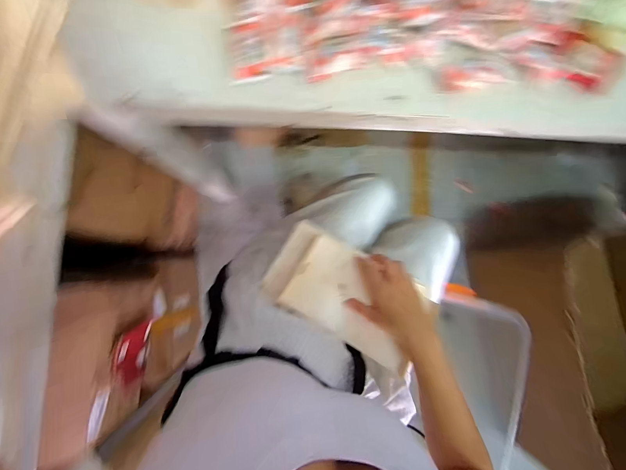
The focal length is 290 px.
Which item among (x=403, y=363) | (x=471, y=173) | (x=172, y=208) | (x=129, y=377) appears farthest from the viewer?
(x=471, y=173)

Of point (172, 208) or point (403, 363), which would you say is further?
point (172, 208)

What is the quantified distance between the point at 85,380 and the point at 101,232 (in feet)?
0.961

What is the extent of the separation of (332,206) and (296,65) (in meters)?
0.237

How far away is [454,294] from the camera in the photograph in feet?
3.106

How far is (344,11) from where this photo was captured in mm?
339

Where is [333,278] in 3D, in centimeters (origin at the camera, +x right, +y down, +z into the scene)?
(3.3, 7.2, 47.8)

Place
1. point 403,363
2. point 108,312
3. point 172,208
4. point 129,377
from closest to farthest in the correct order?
point 403,363
point 108,312
point 129,377
point 172,208

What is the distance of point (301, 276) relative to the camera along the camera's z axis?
0.470 m

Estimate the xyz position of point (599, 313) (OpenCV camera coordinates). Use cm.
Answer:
(108.9, 30.0, 110.8)

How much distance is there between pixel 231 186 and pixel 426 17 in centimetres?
77.5

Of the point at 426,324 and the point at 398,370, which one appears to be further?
the point at 398,370

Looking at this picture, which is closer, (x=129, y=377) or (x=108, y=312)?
(x=108, y=312)

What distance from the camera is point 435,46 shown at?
35.4 centimetres

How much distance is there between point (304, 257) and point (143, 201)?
1.664 feet

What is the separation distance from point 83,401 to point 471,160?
126.4 cm

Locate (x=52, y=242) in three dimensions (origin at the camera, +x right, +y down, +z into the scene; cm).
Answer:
(-32.6, 1.0, 36.4)

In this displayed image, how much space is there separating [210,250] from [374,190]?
679mm

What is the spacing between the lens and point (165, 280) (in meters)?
0.788

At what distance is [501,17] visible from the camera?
34.4 cm

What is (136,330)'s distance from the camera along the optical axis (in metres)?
0.676

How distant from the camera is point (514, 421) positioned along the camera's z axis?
0.762m

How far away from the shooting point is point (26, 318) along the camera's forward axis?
337mm
